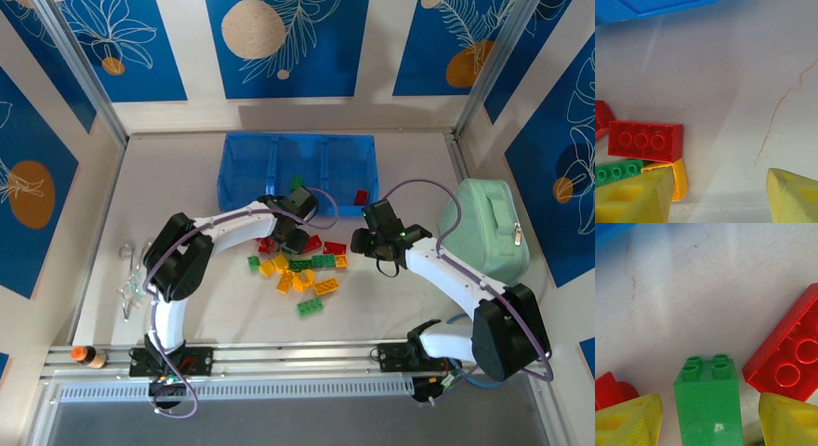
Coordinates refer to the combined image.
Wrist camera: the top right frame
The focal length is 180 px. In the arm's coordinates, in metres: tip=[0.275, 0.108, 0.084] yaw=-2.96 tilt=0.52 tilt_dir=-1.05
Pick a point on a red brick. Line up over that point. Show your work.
Red brick: at (644, 140)
Going straight down, the gripper lands at: (735, 150)
Offset right in the image ≈ -0.077 m
Offset up in the image ≈ 0.009 m
Image right, in the arm's axes = (cos(yaw), sin(yaw)) = (cos(-2.96), sin(-2.96)) = (-0.984, -0.181)
Image up, in the arm's axes = (-sin(yaw), cos(yaw)) = (0.181, -0.984)
Move = offset right × image right + offset up × image up = -0.077 × (-0.984, -0.181) + 0.009 × (0.181, -0.984) = (0.077, 0.005) m
Target = tip + move = (0.275, 0.108) + (0.077, 0.005) = (0.352, 0.113) m
Length of the move = √(0.077² + 0.005²) = 0.077 m
Lined up already (within 0.02 m)? 0.077 ≥ 0.02, so no
